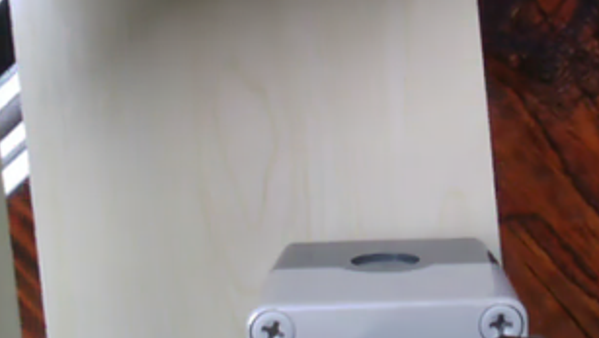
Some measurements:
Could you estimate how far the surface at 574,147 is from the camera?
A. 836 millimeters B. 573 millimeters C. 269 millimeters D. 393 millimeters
B
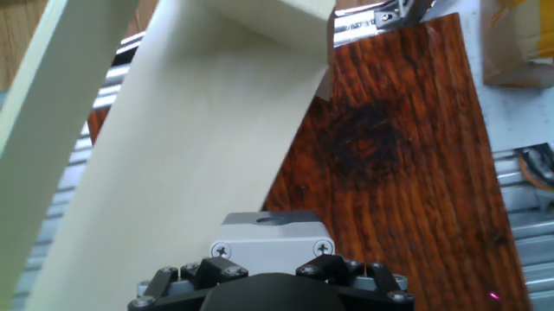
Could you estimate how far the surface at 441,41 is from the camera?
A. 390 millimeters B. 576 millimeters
B
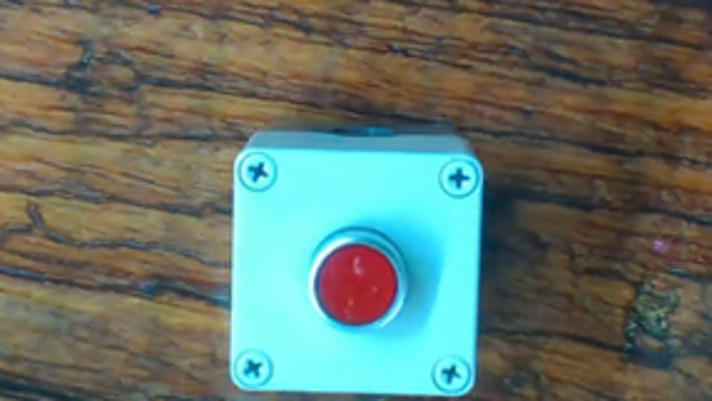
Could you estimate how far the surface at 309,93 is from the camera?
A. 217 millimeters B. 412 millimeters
B
